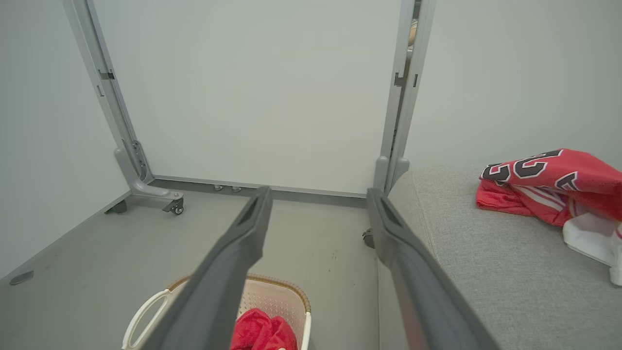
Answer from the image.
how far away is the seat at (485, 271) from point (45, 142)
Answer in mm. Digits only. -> 1025
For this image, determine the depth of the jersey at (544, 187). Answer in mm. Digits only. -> 314
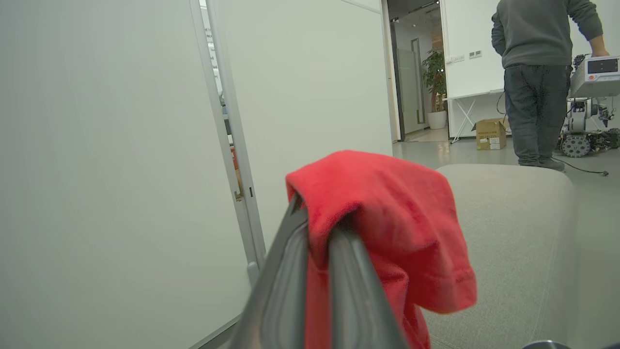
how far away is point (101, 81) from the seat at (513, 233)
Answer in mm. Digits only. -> 1060
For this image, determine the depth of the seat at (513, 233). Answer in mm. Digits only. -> 556
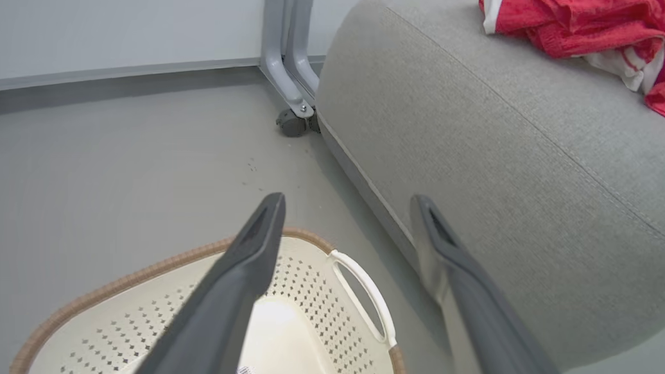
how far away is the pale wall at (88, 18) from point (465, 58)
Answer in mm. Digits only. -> 586
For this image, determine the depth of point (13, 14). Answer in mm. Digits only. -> 445
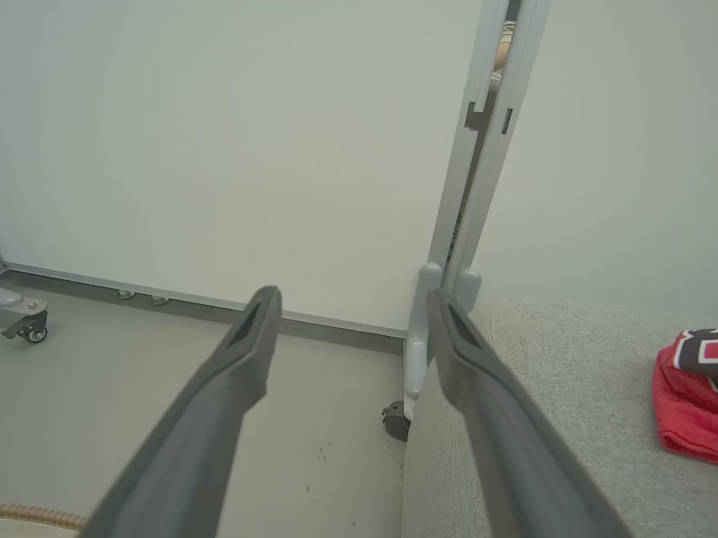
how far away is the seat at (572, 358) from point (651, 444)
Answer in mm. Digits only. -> 80
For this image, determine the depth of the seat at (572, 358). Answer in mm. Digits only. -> 295
